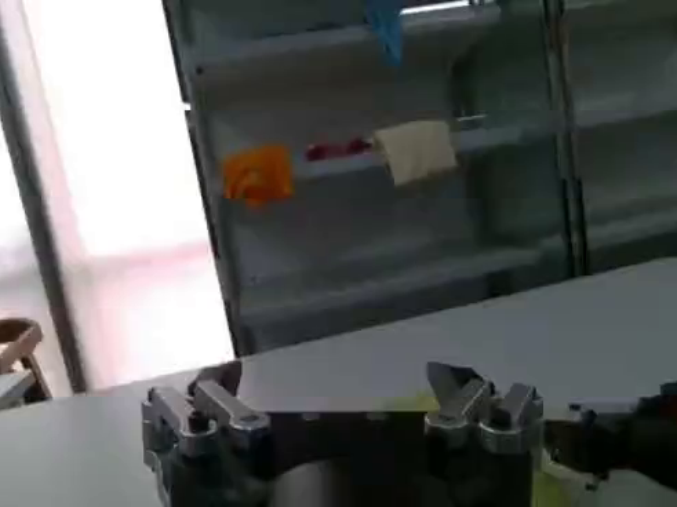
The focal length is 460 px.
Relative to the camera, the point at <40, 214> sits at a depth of 161.0 centimeters.
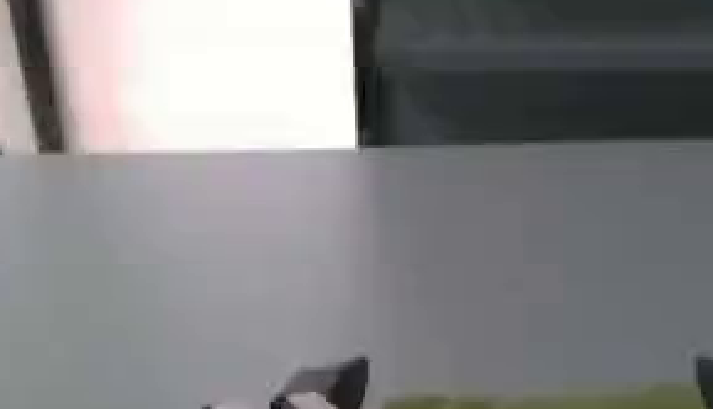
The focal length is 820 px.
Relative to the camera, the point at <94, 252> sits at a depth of 47.0 centimeters.
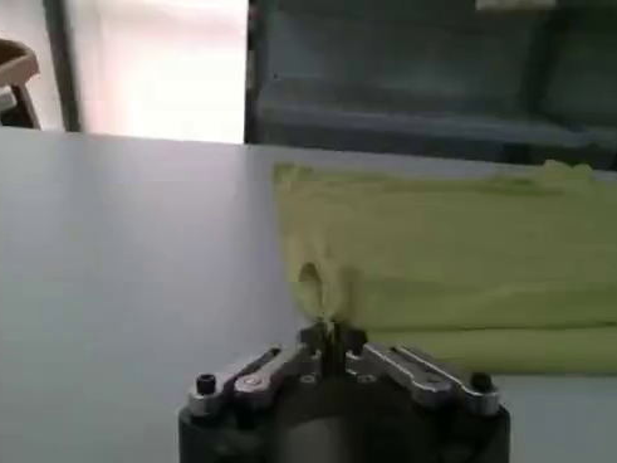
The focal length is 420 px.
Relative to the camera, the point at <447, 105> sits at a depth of 119.3 centimeters.
